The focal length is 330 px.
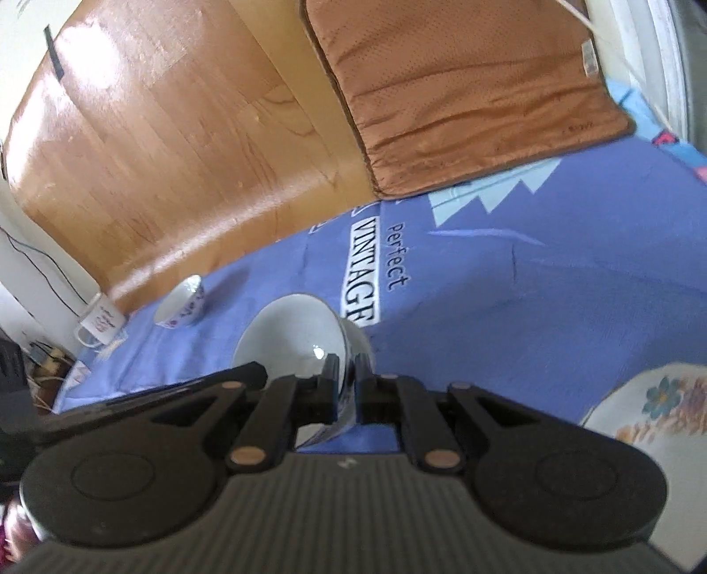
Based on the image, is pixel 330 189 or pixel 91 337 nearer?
pixel 330 189

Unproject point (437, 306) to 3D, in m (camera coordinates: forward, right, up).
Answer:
(0.231, 0.067, -0.018)

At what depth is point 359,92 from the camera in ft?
1.196

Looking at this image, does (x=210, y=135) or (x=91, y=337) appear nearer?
(x=210, y=135)

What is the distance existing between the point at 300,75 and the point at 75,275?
0.761 m

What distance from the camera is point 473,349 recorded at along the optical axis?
19.0 cm

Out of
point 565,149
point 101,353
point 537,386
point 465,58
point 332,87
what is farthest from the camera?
point 101,353

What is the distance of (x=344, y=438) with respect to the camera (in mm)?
174

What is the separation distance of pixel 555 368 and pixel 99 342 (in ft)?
2.587

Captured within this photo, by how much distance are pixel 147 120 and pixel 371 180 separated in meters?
0.366

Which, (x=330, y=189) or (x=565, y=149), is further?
(x=330, y=189)

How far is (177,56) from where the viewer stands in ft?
1.100

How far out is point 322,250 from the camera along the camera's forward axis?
0.381 meters

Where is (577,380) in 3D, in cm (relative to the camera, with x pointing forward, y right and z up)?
(14.0, 12.6, -5.3)

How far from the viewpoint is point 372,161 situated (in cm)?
42.6

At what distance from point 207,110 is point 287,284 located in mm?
286

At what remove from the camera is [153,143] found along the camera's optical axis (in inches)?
17.03

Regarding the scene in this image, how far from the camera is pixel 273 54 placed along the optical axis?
34.3cm

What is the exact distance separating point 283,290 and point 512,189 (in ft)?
0.870

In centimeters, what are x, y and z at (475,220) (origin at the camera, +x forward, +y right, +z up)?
(28.2, 12.0, 5.6)

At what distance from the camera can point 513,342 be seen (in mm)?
178

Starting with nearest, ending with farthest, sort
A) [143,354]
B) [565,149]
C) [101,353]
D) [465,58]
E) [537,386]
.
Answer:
[537,386] → [565,149] → [465,58] → [143,354] → [101,353]

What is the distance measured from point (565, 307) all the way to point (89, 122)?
68.9 centimetres
